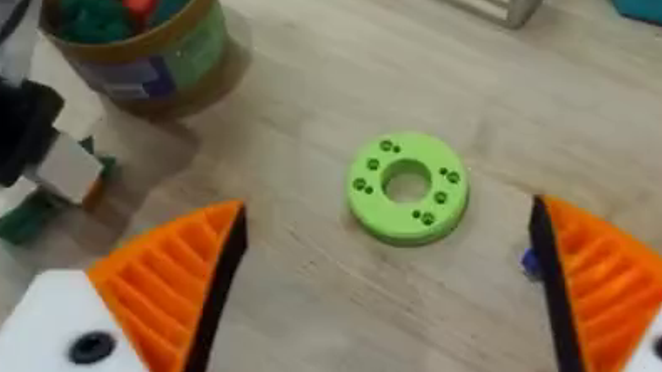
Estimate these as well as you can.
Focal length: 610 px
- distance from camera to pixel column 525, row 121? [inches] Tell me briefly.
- From the viewpoint of this photo, pixel column 525, row 121 is 19 inches away.
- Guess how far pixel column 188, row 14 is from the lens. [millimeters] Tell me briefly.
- Relative to the camera, pixel column 188, row 14 sits at a depth of 451 millimeters.
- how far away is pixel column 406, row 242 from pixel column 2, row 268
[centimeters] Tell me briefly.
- The 3D distance between pixel column 2, row 268 and pixel column 406, row 242 comes to 31 centimeters.
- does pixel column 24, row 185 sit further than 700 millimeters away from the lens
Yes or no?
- No
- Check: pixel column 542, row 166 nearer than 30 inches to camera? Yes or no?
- Yes
